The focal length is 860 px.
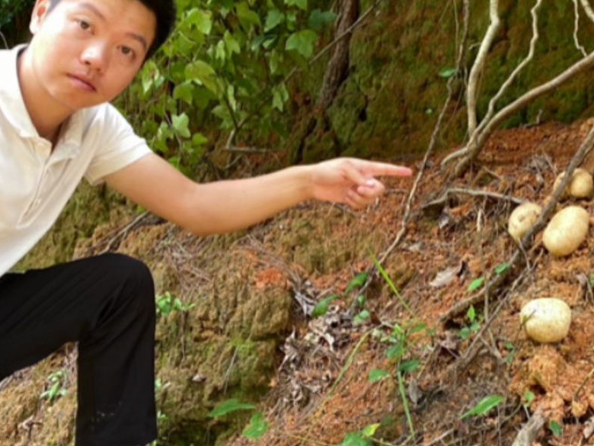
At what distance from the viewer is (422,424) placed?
8.77 ft

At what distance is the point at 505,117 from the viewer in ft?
12.0

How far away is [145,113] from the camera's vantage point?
193 inches

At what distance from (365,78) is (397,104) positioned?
250 millimetres

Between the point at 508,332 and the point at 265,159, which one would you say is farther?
the point at 265,159

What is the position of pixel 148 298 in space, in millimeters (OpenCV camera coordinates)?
(-490, 251, 2905)

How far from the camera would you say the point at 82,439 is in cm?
289

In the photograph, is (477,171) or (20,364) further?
(477,171)

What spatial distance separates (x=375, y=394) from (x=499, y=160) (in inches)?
47.7

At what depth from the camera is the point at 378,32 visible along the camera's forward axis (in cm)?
432

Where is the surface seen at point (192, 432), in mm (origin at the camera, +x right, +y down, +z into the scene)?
(-416, 839, 3490)

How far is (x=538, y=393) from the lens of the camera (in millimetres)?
2477

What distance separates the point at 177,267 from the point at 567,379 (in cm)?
219

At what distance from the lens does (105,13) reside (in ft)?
7.73

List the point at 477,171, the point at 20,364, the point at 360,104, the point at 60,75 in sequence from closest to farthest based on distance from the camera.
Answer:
the point at 60,75 → the point at 20,364 → the point at 477,171 → the point at 360,104

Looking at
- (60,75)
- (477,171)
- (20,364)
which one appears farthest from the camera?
(477,171)

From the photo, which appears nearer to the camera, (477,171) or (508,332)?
(508,332)

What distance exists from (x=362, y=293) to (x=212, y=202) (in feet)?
3.20

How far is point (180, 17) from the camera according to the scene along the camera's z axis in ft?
11.4

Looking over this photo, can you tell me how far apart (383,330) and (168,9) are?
58.5 inches

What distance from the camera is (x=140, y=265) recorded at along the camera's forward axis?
289 cm

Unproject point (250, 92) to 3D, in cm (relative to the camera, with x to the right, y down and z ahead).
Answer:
(-21, -59, 394)

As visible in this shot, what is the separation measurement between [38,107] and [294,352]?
151 cm
